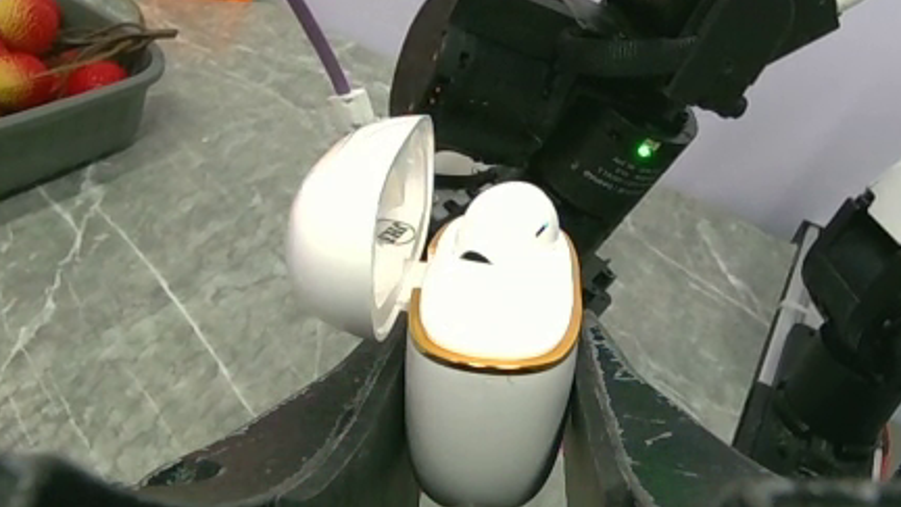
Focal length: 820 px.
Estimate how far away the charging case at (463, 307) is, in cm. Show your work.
Real size ≈ 5.4 cm
Opposite edges: (352, 133), (556, 453)
Size in the image = √((556 − 352)² + (453 − 133)²) = 379 px
Depth = focal length × real size / size in the image = 820 × 5.4 / 379 = 11.7 cm
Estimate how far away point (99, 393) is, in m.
0.40
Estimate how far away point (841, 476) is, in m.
0.48
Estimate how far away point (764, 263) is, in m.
0.69
